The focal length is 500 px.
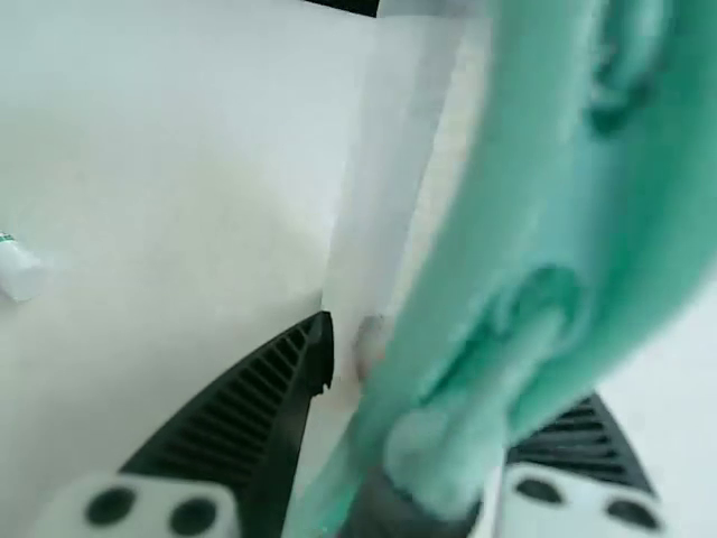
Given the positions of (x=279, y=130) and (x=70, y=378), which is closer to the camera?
(x=70, y=378)

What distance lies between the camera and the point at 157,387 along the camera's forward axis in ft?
0.782

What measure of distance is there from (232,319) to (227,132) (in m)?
0.165

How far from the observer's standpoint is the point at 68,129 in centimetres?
34.3

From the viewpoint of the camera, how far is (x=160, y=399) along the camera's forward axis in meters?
0.234

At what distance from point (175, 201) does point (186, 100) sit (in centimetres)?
11.1

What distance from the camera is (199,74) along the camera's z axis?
16.15 inches

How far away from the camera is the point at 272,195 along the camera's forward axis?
334 mm

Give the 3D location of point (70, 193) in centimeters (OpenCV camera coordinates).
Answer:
(-18.2, -4.6, 30.7)

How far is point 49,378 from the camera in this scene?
0.232 metres

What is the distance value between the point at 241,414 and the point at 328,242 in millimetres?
219

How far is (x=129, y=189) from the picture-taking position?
0.316 m

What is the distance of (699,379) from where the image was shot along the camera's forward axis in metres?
0.294

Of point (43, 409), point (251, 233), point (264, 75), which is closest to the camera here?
point (43, 409)

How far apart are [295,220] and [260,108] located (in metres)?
0.124

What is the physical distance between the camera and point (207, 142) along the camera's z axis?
0.358m

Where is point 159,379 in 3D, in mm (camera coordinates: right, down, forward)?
(-100, 52, 241)

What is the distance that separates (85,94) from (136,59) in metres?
0.060

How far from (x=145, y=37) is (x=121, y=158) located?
161 millimetres

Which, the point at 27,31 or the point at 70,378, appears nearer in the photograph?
the point at 70,378

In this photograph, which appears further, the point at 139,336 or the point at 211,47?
the point at 211,47

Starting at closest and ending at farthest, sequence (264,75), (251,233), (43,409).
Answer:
1. (43,409)
2. (251,233)
3. (264,75)

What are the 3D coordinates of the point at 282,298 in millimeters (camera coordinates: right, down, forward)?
(-49, 16, 282)
